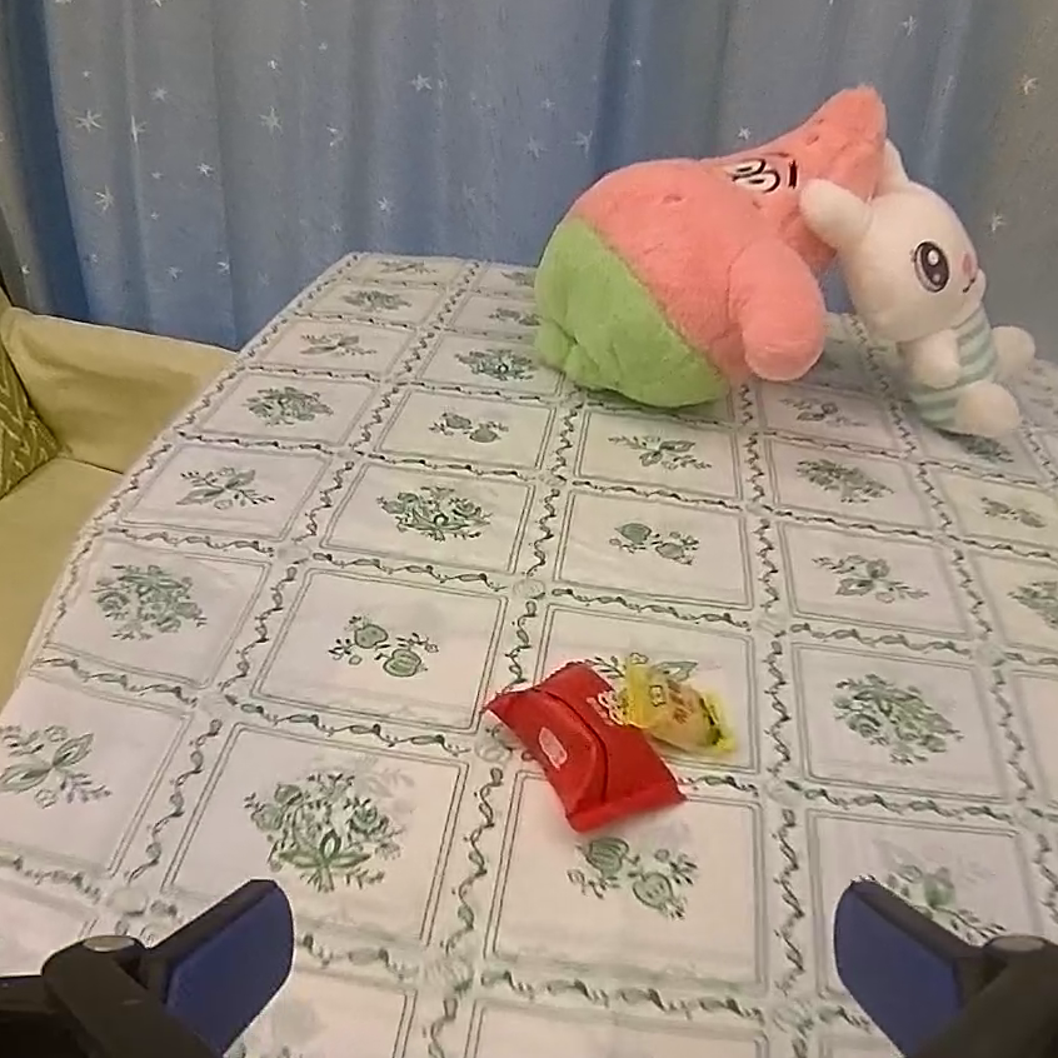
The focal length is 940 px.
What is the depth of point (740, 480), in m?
0.456
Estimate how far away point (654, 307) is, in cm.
44.5
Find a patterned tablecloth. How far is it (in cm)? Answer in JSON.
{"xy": [392, 527], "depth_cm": 39.6}
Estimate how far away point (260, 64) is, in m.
0.794
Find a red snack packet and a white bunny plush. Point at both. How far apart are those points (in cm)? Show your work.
Red snack packet: pixel (585, 748), depth: about 29.4 cm
White bunny plush: pixel (936, 289), depth: about 46.4 cm
Difference across the image: about 31.1 cm
Depth difference = 46.4 - 29.4 = 17.0 cm
Total distance = sqrt(difference across the image^2 + depth difference^2) = sqrt(31.1^2 + 17.0^2) = 35.4 cm
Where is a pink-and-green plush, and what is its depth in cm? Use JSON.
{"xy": [692, 264], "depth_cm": 43.6}
